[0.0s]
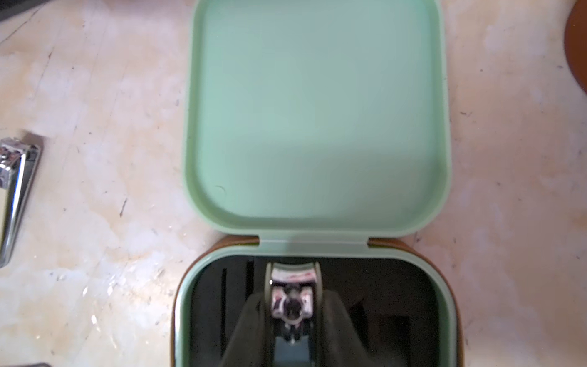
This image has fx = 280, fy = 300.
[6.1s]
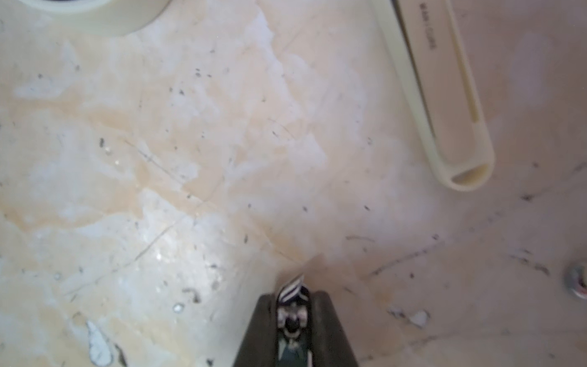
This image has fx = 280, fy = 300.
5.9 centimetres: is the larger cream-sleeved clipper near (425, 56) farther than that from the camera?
yes

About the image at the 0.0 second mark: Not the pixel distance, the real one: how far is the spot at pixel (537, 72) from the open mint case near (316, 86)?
It comes to 10.1 centimetres.

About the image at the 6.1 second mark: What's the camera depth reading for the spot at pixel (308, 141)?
About 9.9 centimetres from the camera.

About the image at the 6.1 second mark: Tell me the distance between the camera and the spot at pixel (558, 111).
About 10.2 centimetres.

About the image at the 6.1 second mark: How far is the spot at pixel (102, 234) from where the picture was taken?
9.9 centimetres.

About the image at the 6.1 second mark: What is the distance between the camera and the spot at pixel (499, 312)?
Depth: 10.7 centimetres.

